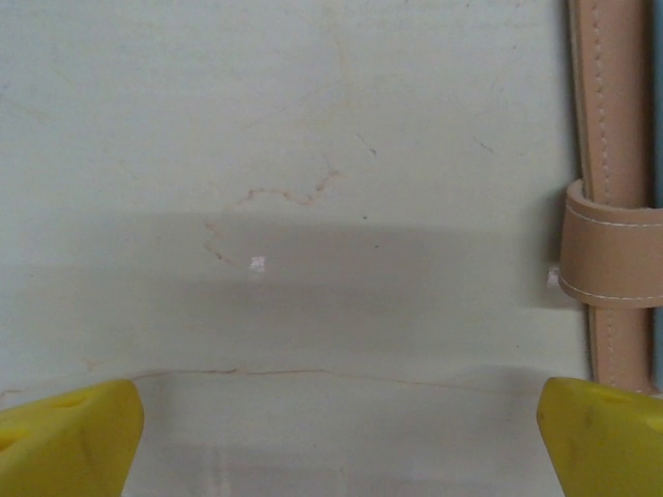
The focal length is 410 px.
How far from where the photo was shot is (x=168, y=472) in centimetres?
12.8

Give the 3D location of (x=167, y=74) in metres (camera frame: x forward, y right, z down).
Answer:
(0.085, -0.035, -0.036)

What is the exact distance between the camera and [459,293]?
10.1 cm

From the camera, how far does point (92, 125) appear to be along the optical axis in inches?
3.51

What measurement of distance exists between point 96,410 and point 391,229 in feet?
0.235

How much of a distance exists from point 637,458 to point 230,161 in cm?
9.3

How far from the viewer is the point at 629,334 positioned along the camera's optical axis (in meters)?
0.099

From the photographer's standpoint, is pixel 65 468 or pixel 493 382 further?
pixel 493 382

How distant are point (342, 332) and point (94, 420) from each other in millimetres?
57

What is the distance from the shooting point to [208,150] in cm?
9.0

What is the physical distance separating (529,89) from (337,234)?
0.051 m

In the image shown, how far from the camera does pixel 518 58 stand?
0.265 ft

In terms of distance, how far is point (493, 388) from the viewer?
0.111 metres

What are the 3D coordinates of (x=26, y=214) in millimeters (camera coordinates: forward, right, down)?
(98, -74, -8)

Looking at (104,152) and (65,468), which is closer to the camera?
(65,468)

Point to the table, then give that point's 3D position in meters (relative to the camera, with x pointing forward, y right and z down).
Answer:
(259, 124), at (0.088, -0.016, -0.027)

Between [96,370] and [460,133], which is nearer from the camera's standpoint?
[460,133]

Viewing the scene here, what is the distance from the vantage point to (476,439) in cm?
11.8
